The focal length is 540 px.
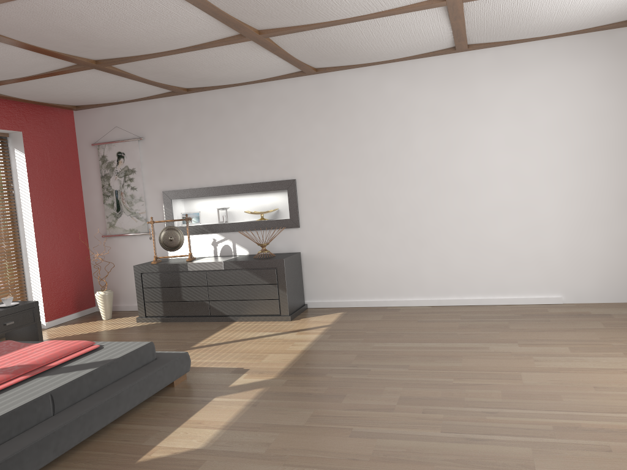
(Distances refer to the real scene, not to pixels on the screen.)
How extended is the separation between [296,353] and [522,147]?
2809mm

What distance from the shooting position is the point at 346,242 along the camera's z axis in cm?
559

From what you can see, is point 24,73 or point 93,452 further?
point 24,73

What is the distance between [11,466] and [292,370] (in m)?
1.83

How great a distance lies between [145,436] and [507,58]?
14.2 feet

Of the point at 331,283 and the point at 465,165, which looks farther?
the point at 331,283

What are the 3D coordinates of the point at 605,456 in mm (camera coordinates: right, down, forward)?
(1234, 936, 2296)

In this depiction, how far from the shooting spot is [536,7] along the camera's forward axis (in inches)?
145

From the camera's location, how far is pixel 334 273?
566 cm

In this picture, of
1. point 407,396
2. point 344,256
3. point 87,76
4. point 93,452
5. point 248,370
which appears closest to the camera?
point 93,452

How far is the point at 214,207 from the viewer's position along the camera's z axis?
627 cm

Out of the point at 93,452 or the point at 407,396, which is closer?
the point at 93,452

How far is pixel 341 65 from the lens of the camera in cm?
505

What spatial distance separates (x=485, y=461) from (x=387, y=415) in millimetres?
657

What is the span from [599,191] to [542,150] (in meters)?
0.61

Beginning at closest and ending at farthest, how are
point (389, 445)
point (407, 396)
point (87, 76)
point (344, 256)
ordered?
point (389, 445), point (407, 396), point (87, 76), point (344, 256)

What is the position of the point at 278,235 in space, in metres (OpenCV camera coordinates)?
(-0.38, 0.01, 5.80)

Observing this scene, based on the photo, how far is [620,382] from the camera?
307 cm

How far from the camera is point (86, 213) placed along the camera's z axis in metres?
6.51

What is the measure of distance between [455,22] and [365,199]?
2002 millimetres

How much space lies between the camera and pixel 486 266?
5203 mm

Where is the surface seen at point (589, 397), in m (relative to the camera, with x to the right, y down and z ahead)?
(1.48, 0.87, 2.90)

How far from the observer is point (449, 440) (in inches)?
101
